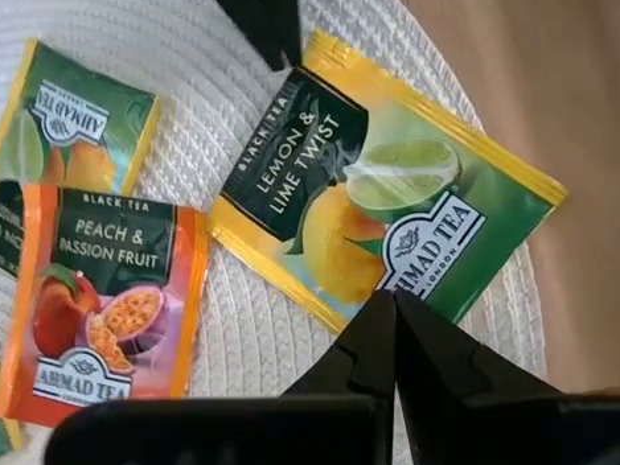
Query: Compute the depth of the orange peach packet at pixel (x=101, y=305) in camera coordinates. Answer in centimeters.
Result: 14
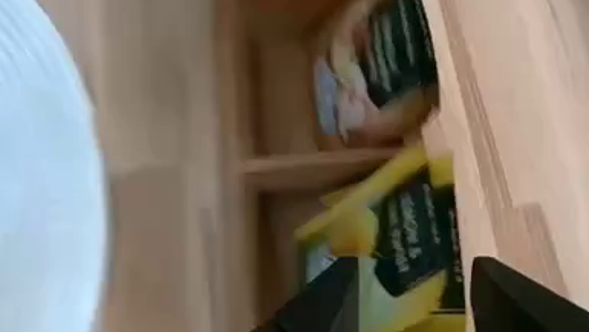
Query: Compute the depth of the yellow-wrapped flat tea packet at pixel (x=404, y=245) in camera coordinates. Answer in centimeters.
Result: 16
